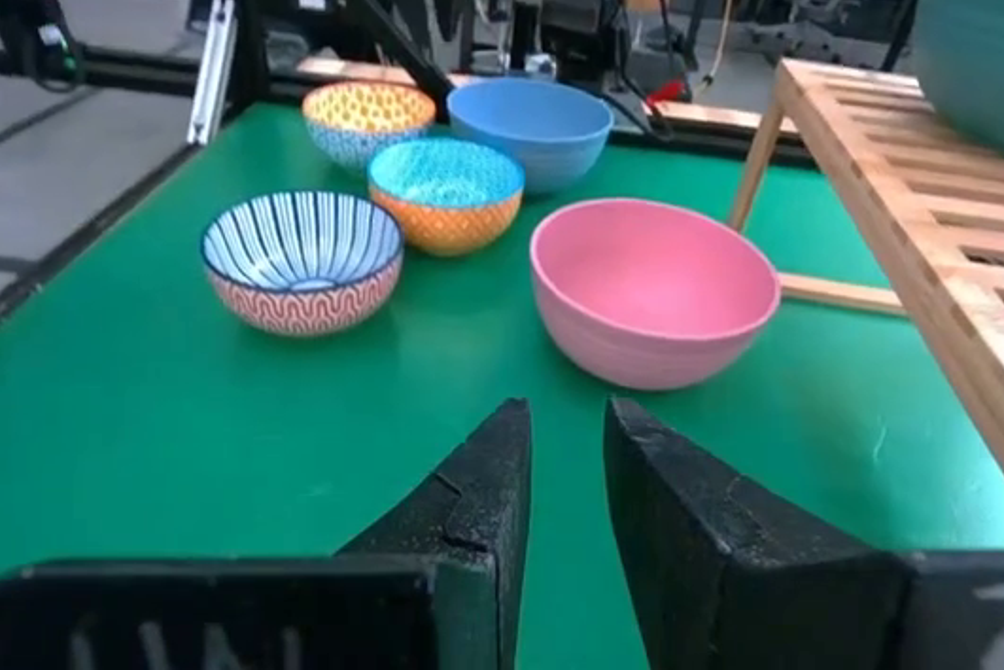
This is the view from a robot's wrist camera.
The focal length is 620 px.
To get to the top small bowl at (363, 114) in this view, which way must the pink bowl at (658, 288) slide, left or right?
Left.

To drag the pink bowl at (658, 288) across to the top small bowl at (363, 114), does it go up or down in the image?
Up.

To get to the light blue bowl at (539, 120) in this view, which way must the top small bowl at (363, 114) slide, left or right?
Right.

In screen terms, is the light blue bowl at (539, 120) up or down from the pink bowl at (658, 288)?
Up.

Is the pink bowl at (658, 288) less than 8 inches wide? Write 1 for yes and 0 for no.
1

